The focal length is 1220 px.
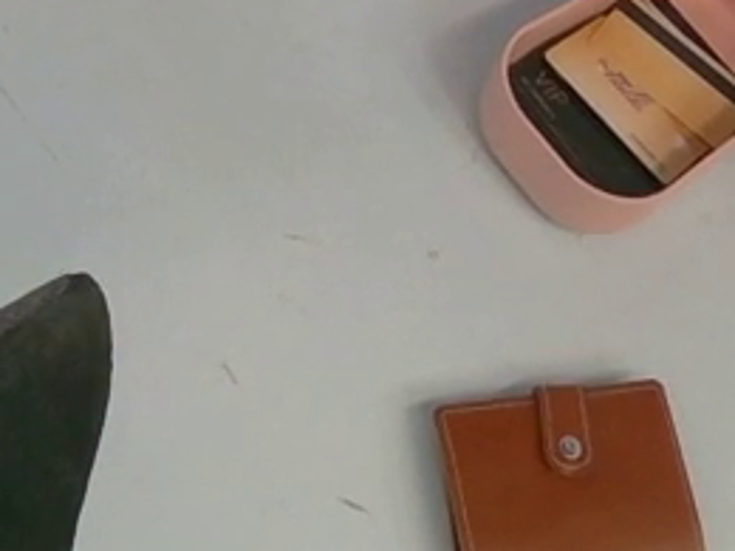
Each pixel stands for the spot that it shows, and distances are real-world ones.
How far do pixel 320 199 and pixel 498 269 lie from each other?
8.5cm

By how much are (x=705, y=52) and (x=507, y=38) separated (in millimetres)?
107

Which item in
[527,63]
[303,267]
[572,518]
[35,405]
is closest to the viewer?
[35,405]

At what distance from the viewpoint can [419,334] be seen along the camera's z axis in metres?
0.516

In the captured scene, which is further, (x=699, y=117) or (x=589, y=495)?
(x=699, y=117)

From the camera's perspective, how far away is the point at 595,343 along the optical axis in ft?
1.761

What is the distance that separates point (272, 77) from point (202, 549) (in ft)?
0.681

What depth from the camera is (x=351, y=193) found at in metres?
0.533

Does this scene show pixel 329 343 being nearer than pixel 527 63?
Yes

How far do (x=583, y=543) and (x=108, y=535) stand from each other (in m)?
0.178

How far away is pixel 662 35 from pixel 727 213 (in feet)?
0.320

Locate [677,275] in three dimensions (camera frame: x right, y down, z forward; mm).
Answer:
(146, 0, 562)

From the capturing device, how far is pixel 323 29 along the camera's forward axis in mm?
565

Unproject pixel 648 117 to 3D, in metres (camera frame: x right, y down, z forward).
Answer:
(0.136, -0.076, 0.573)

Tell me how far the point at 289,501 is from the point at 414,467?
0.169ft

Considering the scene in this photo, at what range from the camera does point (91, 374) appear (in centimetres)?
14.7

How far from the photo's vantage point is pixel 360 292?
51.6 cm

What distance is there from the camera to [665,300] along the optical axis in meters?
0.555

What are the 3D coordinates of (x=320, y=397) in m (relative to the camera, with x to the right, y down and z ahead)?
(-0.017, 0.047, 0.493)

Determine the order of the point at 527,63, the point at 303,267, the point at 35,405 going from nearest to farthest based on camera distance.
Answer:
the point at 35,405, the point at 303,267, the point at 527,63

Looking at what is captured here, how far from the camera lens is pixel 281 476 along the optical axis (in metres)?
0.477

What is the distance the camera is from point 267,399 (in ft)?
1.599

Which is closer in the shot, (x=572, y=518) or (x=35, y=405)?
(x=35, y=405)
